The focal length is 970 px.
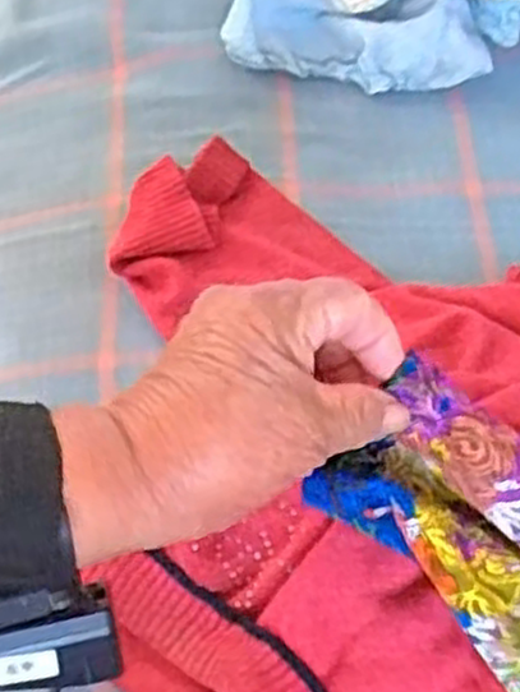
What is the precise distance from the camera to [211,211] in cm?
53.3

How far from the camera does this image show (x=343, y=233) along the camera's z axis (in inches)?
21.16

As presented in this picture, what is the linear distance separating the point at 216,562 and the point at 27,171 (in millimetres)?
295

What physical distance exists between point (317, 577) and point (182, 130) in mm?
298

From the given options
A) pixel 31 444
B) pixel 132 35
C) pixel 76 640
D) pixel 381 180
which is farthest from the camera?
pixel 132 35

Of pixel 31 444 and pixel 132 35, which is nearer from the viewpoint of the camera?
pixel 31 444

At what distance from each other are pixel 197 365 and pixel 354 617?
0.14 metres

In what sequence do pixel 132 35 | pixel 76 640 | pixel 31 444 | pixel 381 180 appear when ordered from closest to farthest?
pixel 31 444
pixel 76 640
pixel 381 180
pixel 132 35

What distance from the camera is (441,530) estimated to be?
35.9cm

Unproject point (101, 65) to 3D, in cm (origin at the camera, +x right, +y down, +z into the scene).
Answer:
(-10.1, -17.8, 63.0)

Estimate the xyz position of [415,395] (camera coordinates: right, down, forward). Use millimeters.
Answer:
(57, 18, 357)

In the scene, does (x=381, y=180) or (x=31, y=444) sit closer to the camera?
(x=31, y=444)

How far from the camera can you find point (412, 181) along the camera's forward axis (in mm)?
555

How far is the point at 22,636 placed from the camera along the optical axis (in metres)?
0.32

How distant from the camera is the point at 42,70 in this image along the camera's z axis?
2.119 ft

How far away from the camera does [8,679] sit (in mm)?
318

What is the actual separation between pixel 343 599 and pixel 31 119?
0.38 metres

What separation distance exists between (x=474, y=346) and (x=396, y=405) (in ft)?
0.33

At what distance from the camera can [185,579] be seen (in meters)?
0.43

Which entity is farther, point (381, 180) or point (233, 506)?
point (381, 180)

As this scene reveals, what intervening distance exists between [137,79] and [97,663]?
1.295 ft

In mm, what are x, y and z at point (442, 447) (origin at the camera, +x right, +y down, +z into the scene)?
(70, 39, 372)

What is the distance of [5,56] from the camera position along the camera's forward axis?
65.5cm
